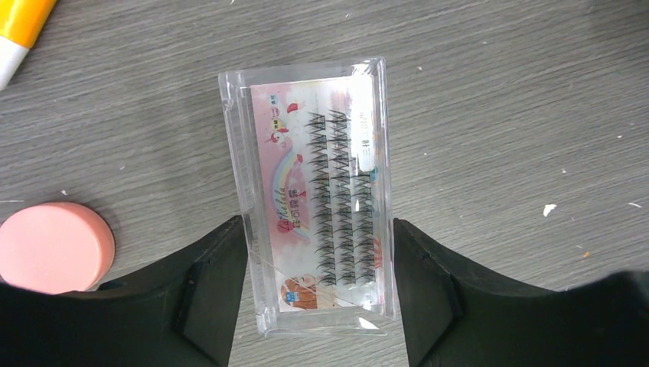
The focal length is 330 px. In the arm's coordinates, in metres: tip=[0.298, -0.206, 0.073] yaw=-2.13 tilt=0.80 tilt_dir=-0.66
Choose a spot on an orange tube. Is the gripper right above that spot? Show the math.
Orange tube: pixel (19, 32)
Going straight down, the gripper lands at: (318, 225)
Offset right in the image ≈ -0.146 m
Offset up in the image ≈ 0.092 m
Image right, in the arm's axes = (cos(yaw), sin(yaw)) = (cos(-2.13), sin(-2.13)) = (-0.531, -0.848)
Image up, in the arm's axes = (-sin(yaw), cos(yaw)) = (0.848, -0.531)
Move = offset right × image right + offset up × image up = -0.146 × (-0.531, -0.848) + 0.092 × (0.848, -0.531) = (0.156, 0.075) m
New position = tip + move = (0.298, -0.206) + (0.156, 0.075) = (0.454, -0.131) m
Distance to move = √(0.156² + 0.075²) = 0.173 m
Lined up (within 0.02 m)? 0.173 ≥ 0.02, so no
